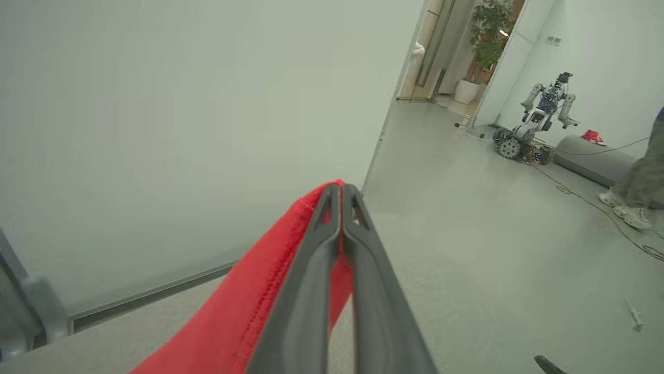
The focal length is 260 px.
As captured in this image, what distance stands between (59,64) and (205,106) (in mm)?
210

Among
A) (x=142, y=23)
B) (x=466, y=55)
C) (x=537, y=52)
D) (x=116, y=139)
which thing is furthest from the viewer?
(x=466, y=55)

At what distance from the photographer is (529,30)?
9.317ft

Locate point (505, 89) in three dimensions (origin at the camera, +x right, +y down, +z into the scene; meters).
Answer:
(2.291, -1.170, 3.258)

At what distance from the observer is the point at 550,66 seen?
117.02 inches

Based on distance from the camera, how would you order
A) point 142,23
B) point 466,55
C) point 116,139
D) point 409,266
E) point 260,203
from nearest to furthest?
point 142,23, point 116,139, point 409,266, point 260,203, point 466,55

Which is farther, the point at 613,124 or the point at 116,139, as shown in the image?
the point at 613,124

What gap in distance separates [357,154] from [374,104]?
169 millimetres

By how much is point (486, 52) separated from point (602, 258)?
3.071 metres

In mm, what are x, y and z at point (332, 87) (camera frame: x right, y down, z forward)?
(4, -235, 654)

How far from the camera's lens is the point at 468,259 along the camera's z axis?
1.364 meters

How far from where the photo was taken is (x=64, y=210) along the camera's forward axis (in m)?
0.427

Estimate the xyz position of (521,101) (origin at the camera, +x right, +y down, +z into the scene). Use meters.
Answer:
(2.526, -1.016, 3.278)

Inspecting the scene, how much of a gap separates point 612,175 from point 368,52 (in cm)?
353.2

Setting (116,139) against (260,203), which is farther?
(260,203)

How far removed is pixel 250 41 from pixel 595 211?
317.9 cm

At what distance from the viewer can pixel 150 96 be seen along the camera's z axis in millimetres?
427

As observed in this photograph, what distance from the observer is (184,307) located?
388 mm

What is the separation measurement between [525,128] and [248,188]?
10.860 ft

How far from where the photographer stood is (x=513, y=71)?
10.258ft

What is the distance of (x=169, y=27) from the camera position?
39.6 centimetres

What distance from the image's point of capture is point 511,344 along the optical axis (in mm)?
452
